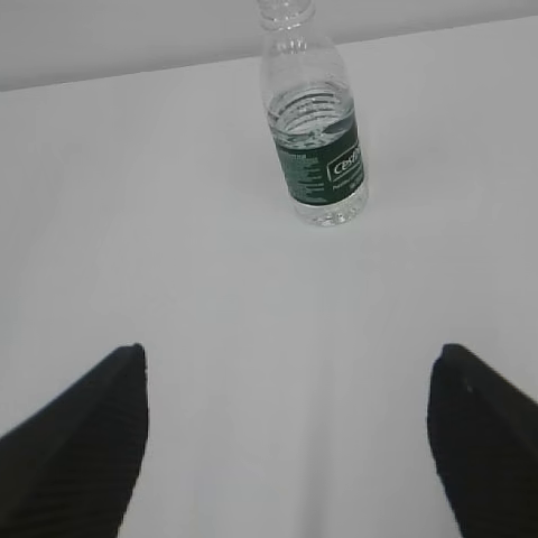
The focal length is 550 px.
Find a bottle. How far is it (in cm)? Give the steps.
Location: (308, 105)
Edge pixels: (268, 119), (352, 98)
Apparent size = √((352 − 268)² + (119 − 98)²) = 87 px
Physical size ≈ 5.6 cm
Depth = focal length × physical size / apparent size = 550 × 5.6 / 87 = 35.4 cm
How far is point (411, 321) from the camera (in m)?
0.353
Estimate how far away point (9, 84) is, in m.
0.686
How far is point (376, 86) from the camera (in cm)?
52.5
